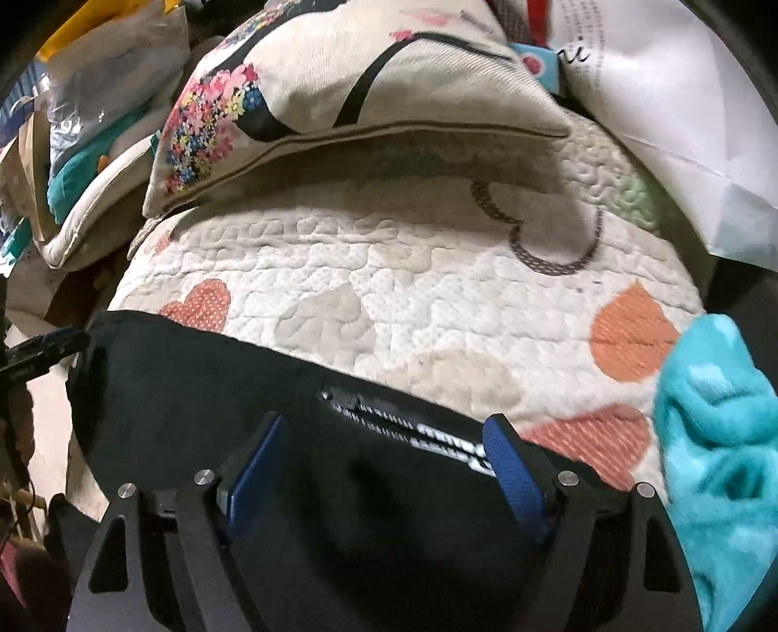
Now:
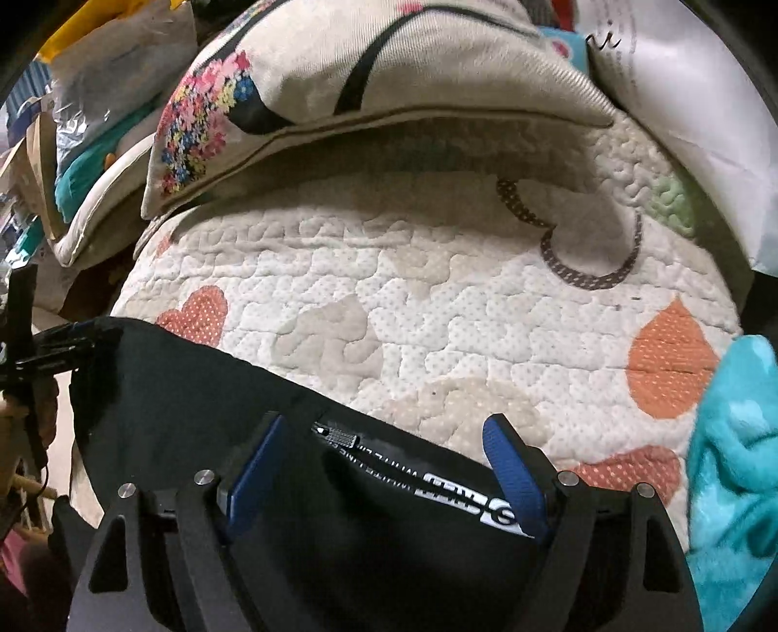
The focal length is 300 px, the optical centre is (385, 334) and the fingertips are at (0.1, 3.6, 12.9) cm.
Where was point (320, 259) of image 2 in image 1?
[316, 253]
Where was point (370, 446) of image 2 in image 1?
[370, 405]
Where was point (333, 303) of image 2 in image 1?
[329, 291]
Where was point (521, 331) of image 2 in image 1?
[493, 310]
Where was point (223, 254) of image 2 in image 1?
[225, 250]
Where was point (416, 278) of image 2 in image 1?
[402, 268]
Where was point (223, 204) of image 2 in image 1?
[223, 205]
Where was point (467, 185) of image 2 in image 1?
[445, 188]
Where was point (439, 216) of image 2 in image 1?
[420, 214]
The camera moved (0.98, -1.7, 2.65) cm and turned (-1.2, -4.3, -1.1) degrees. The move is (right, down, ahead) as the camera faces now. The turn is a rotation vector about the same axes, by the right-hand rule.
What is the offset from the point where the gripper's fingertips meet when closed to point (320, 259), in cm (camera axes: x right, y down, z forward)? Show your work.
Match in image 1: (316, 253)
Lens distortion: too large to triangulate
Depth ≈ 20.4 cm
Right of the camera ≈ -4.6 cm
Down from the camera ≈ -5.3 cm
Offset = (right, down, depth) - fingertips = (-4.6, -5.3, 20.4) - (0.1, 3.6, 12.9) = (-4.7, -8.9, 7.5) cm
Would closing now pinch that exact spot? no
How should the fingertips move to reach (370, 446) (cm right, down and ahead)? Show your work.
Match in image 1: (370, 405)
Lens distortion: too large to triangulate
Depth ≈ 13.1 cm
Right of the camera ≈ -0.7 cm
Down from the camera ≈ 5.1 cm
Offset = (right, down, depth) - fingertips = (-0.7, 5.1, 13.1) - (0.1, 3.6, 12.9) = (-0.8, 1.5, 0.2) cm
Would closing now pinch that exact spot? maybe
